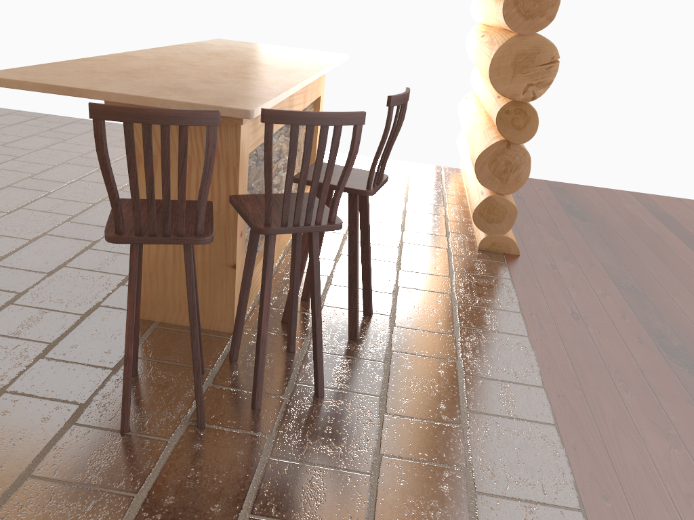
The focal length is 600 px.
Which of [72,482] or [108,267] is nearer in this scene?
[72,482]

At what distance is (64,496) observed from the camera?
6.93 ft

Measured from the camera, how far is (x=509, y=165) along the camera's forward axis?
447 centimetres

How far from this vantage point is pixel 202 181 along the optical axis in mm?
2086

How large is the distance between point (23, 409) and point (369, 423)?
4.79ft

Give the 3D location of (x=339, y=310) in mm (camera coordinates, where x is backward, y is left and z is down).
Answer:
(-3587, 47, 301)

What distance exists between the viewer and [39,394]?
2.60 meters

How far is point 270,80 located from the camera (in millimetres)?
3258

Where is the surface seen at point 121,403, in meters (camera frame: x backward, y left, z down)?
(-2.61, 0.98, 0.62)

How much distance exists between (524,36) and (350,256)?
208cm

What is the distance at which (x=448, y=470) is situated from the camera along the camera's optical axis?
2.43 m

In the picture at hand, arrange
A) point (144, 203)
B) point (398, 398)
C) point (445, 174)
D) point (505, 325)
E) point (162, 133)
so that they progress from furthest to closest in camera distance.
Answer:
1. point (445, 174)
2. point (505, 325)
3. point (398, 398)
4. point (144, 203)
5. point (162, 133)

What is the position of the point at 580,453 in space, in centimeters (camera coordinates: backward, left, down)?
(-262, -102, 84)

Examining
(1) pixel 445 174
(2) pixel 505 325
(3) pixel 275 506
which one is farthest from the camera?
(1) pixel 445 174

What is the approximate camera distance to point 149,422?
251 centimetres

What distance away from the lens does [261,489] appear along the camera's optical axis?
224cm

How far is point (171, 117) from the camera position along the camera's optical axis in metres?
1.93

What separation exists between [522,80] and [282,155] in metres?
1.73

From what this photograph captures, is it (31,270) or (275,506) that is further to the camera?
(31,270)

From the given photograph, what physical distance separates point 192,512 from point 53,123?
6309 millimetres

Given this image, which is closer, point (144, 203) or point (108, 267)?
point (144, 203)

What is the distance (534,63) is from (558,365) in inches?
82.1

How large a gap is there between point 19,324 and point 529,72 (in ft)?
11.5
